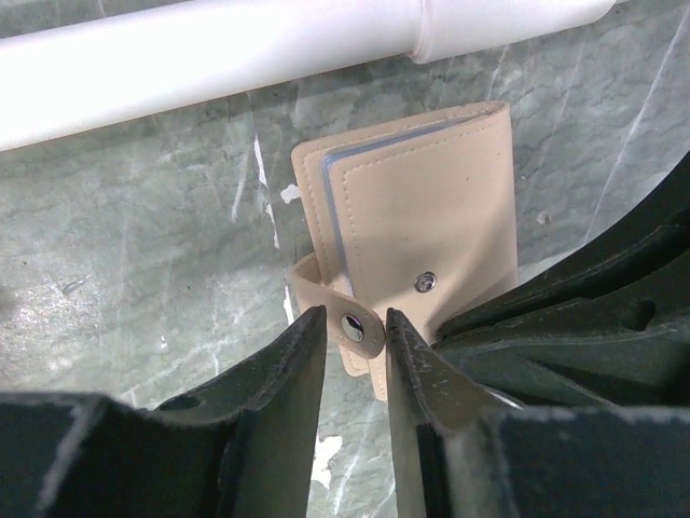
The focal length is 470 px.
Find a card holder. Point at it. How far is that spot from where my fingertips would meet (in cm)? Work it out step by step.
Where the fingertips would meet: pixel (354, 316), depth ≈ 14.9 cm
Card holder: pixel (404, 180), depth ≈ 15.2 cm
Ahead = object depth - fingertip depth = 15.2 - 14.9 = 0.3 cm
Right of the fingertips ≈ 1.6 cm
Down from the fingertips ≈ -4.4 cm
Total distance = √(ahead² + right² + down²) = √(0.3² + 1.6² + (-4.4)²) = 4.7 cm
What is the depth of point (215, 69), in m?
0.121
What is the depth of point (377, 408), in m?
0.223
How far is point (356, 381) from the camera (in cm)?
21.2
